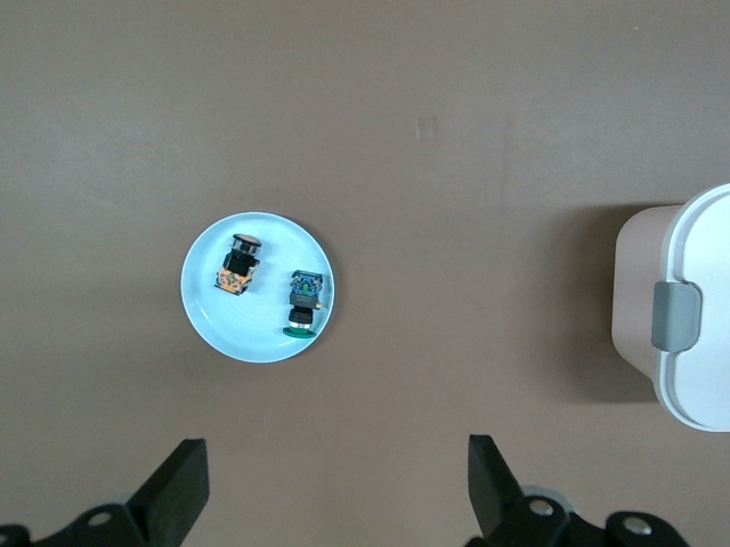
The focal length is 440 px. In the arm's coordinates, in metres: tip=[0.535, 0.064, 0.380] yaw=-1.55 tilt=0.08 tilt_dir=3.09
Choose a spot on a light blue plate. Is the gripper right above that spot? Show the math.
Light blue plate: pixel (242, 325)
Spot straight below the gripper: (362, 275)
Error right in the image ~ -0.152 m
Error up in the image ~ -0.060 m
Image right, in the arm's axes = (cos(yaw), sin(yaw)) = (cos(-1.55), sin(-1.55)) = (0.021, -1.000)
Image up, in the arm's axes = (-sin(yaw), cos(yaw)) = (1.000, 0.021)
Move = error right * image right + error up * image up = -0.152 * (0.021, -1.000) + (-0.060) * (1.000, 0.021) = (-0.063, 0.151) m
Goal = tip + move = (0.535, 0.064) + (-0.063, 0.151) = (0.472, 0.215) m
Distance to move = sqrt((-0.063)**2 + 0.151**2) = 0.164 m
Lined up (within 0.02 m)? 0.164 >= 0.02, so no
